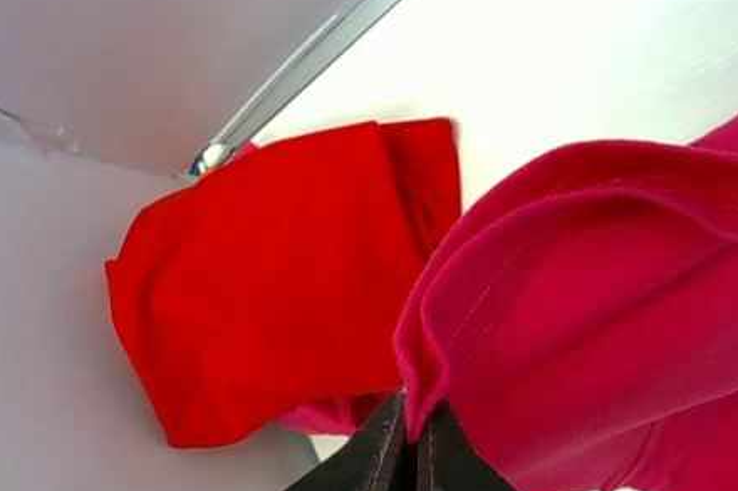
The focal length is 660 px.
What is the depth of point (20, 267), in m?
0.45
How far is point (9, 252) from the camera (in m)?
0.44
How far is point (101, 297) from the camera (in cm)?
49.0
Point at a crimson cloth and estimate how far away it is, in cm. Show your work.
Pixel: (260, 282)
Edges: (274, 145), (305, 426)
Span in the image = √((305 − 274)² + (426 − 145)²) = 283 px
True span ≈ 19.6 cm
Depth = focal length × true span / span in the image = 660 × 19.6 / 283 = 45.7 cm
